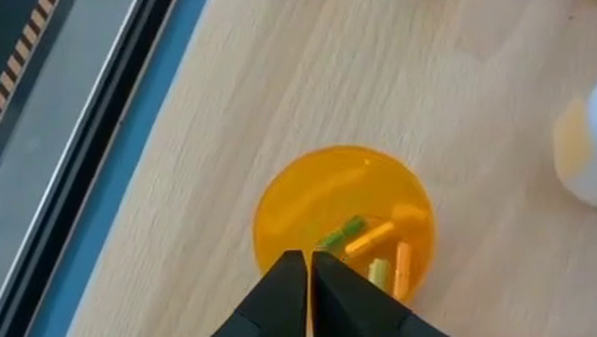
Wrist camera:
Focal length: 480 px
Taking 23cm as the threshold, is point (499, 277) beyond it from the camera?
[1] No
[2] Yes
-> 1
